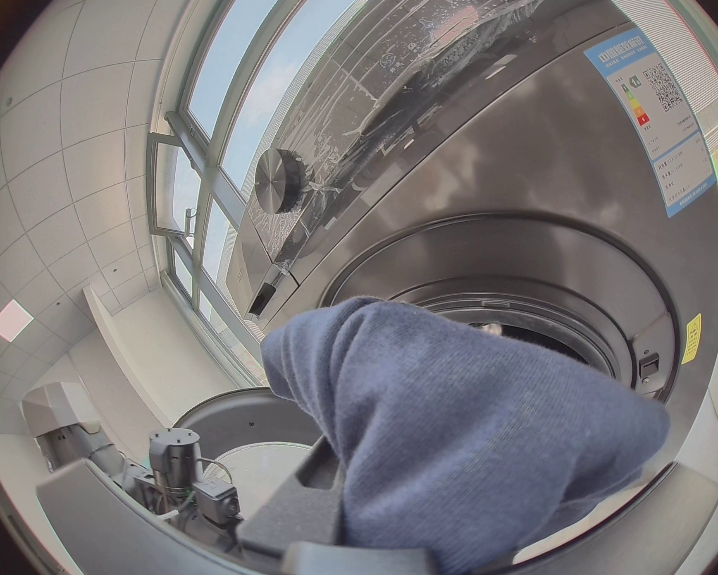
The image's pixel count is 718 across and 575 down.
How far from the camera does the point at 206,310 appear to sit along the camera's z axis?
2.969 m

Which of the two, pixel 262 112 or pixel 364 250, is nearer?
pixel 364 250

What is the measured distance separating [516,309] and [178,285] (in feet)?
14.363

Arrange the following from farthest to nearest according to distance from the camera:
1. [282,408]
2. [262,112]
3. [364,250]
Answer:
1. [262,112]
2. [282,408]
3. [364,250]

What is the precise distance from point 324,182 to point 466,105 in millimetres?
109

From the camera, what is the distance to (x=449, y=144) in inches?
4.19

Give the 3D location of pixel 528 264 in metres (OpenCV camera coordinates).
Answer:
(0.115, -0.017, 0.121)

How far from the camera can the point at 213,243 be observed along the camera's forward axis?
1924 millimetres

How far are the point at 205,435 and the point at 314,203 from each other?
359 mm

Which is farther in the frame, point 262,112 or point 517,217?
point 262,112

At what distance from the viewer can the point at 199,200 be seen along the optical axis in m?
1.638

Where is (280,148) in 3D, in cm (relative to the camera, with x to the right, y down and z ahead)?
(-7.3, -12.6, 17.0)

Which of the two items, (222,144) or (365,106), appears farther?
(222,144)

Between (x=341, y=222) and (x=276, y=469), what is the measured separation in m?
0.361

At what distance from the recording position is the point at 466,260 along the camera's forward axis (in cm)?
14.5

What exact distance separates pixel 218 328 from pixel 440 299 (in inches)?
148.45

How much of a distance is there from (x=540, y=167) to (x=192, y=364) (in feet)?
12.763

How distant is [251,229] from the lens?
0.246m

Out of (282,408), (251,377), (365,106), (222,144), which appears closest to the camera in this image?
(365,106)

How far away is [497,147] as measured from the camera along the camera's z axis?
0.094m

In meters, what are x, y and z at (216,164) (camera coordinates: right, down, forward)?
(-1.107, -0.952, 1.362)

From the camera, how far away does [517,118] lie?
0.263ft

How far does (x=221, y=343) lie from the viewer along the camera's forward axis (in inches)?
122.06
